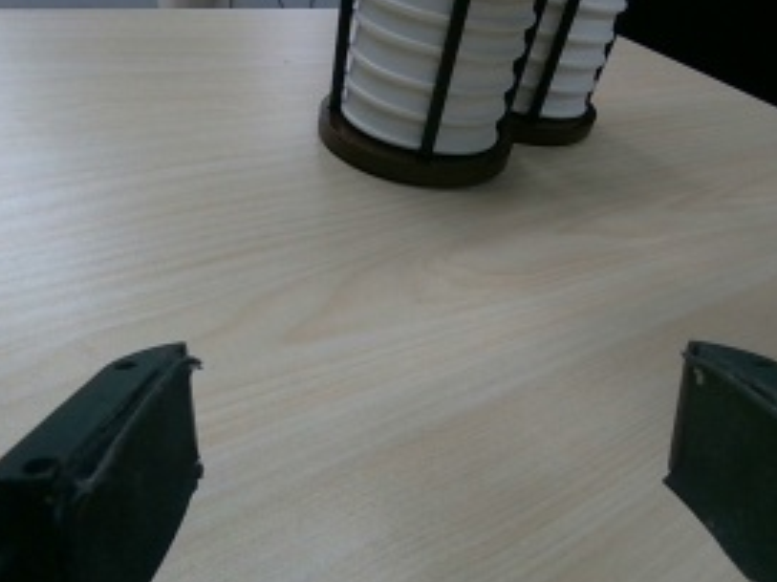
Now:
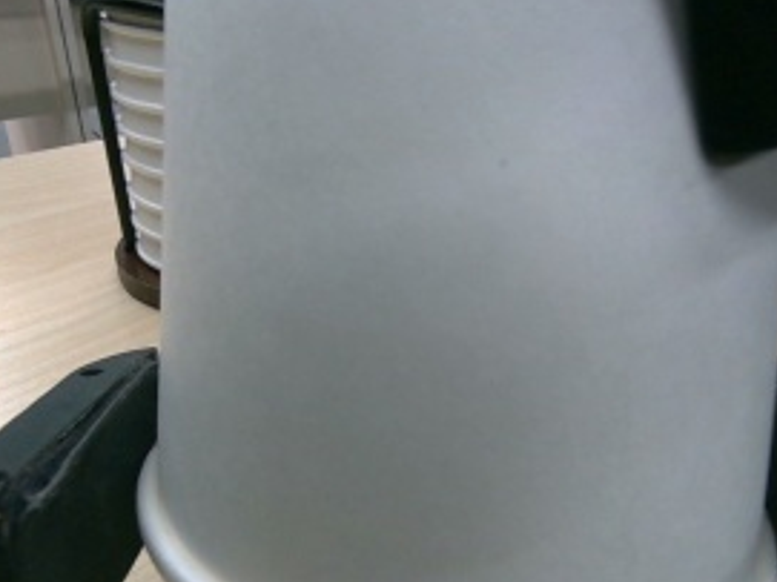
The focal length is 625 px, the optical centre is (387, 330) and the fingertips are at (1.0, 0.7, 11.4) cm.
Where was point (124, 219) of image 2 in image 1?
[337, 77]
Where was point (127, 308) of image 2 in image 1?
[321, 161]
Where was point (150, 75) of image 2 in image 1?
out of view
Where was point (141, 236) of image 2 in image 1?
[349, 96]
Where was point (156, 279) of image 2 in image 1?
[355, 138]
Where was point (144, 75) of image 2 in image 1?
out of view
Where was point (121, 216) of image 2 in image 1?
[335, 74]
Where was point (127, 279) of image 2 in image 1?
[328, 134]
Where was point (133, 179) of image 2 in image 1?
[358, 38]
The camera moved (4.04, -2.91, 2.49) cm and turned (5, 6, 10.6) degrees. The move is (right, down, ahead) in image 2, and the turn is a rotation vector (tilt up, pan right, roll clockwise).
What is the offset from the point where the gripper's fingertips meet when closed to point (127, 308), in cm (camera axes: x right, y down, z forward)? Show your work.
Match in image 1: (321, 161)
Lens distortion: small
Corrected for the turn = (321, 161) rotated by (-5, -6, -10.6) degrees = (231, 236)
Disparity in x = 231 − 127 = 104 px
Pixels from centre = 231 − 387 = -156 px
Depth = (focal length × move right − pixels from centre × move ahead) ÷ disparity = (625 × 4.04 − (-156) × 2.49) ÷ 104 = (2525 − (-388.44)) ÷ 104 = 2913.44 ÷ 104 = 28.0 cm
Right of the camera = (x − centre x) × depth ÷ focal length = (127 − 387) × 28.0 ÷ 625 = -11.6 cm
Down from the camera = (y − centre y) × depth ÷ focal length = (308 − 330) × 28.0 ÷ 625 = -1.0 cm
Offset = (right, down, depth) − fingertips = (-11.6, -1.0, 28.0) − (1.0, 0.7, 11.4) = (-12.6, -1.7, 16.6) cm
Would closing now pinch that exact spot? no
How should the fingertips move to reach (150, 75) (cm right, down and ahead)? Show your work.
Match in image 1: out of view, so can't triangulate
Depth by eye ≈ 24.0 cm
Right of the camera = (x − centre x) × depth ÷ focal length = (150 − 387) × 24.0 ÷ 625 = -9.1 cm
Down from the camera = (y − centre y) × depth ÷ focal length = (75 − 330) × 24.0 ÷ 625 = -9.8 cm
Offset = (right, down, depth) − fingertips = (-9.1, -9.8, 24.0) − (1.0, 0.7, 11.4) = (-10.1, -10.5, 12.6) cm
Would closing now pinch that exact spot? no
